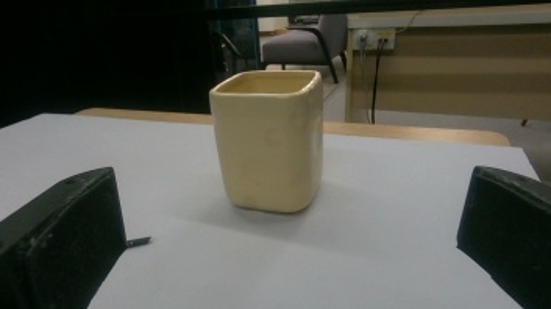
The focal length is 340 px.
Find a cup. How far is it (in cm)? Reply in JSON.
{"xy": [266, 102], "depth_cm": 25.4}
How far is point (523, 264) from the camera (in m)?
0.074
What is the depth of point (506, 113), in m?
1.363
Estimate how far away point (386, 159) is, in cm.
37.5
